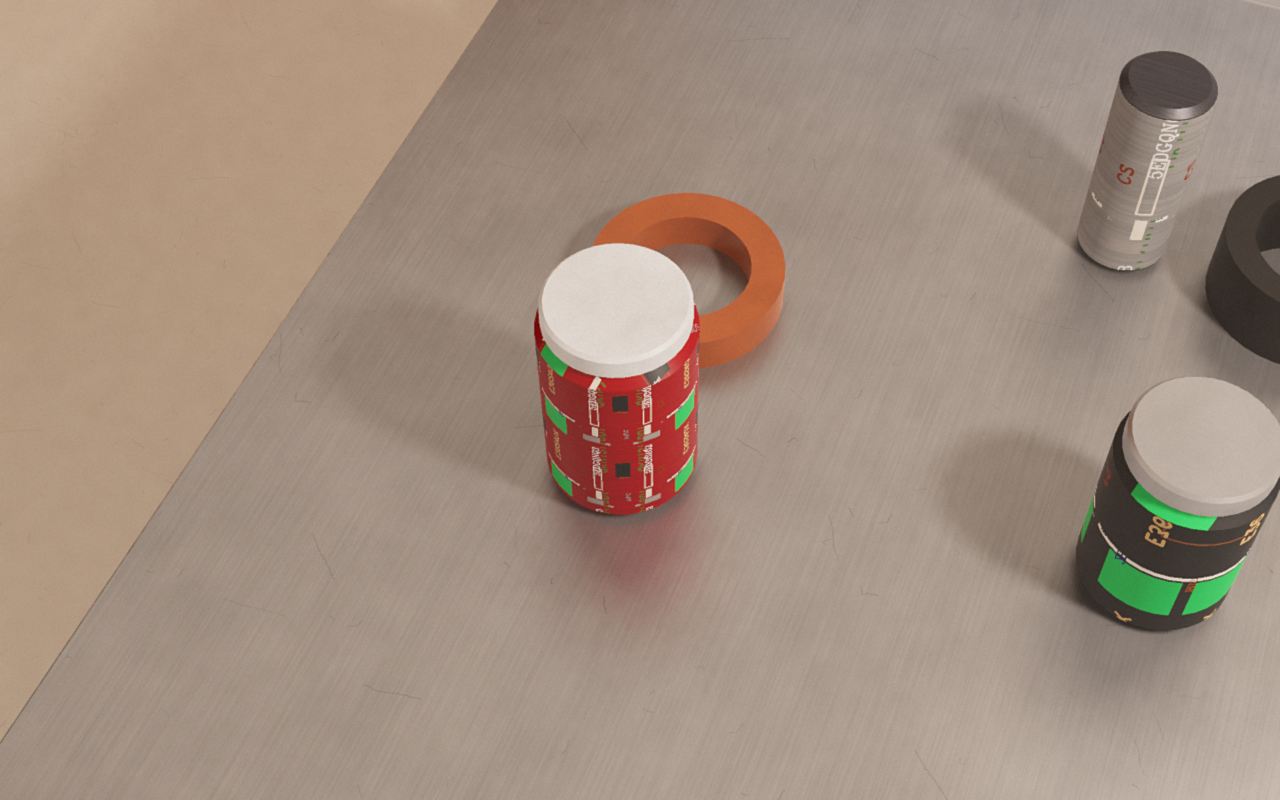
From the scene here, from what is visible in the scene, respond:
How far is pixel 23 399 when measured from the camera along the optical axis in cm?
180.1

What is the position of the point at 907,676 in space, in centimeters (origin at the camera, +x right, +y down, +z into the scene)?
(13.6, 14.1, 90.1)

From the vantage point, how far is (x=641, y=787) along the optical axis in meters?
0.868

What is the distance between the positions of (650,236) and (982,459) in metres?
0.239

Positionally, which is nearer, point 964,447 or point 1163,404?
point 1163,404

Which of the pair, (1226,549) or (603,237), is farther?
(603,237)

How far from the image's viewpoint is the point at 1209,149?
3.655ft

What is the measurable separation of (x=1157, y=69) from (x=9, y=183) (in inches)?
55.74

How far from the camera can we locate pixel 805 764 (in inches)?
34.40

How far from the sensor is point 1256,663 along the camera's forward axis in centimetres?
90.2

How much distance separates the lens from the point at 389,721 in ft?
2.922

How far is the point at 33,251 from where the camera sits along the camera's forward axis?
6.293ft

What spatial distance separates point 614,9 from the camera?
3.933 feet

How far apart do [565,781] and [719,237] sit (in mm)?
354

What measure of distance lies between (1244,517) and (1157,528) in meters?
0.040

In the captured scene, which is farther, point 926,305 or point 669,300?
point 926,305

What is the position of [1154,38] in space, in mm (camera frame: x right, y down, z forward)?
(342, -240, 1174)
